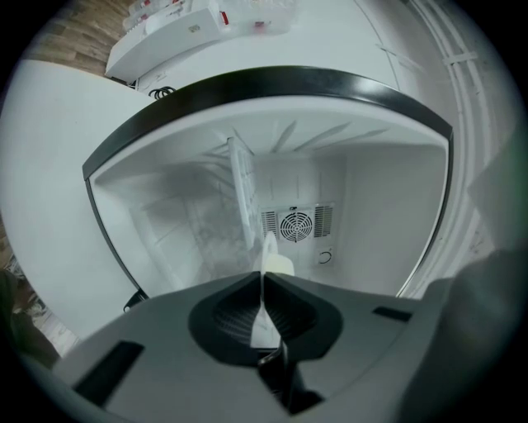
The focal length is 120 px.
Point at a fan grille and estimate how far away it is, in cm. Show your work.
Position in the image: (295, 223)
Edge pixels: (285, 238), (308, 214)
Span in the image = sqrt((308 - 285)**2 + (238 - 214)**2) = 33 px
Physical span ~ 8.3 cm
Distance = focal length * physical span / span in the image = 120 * 8.3 / 33 = 30.2 cm
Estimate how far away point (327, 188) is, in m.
0.273
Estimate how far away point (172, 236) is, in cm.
20.0
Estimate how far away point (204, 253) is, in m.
0.308
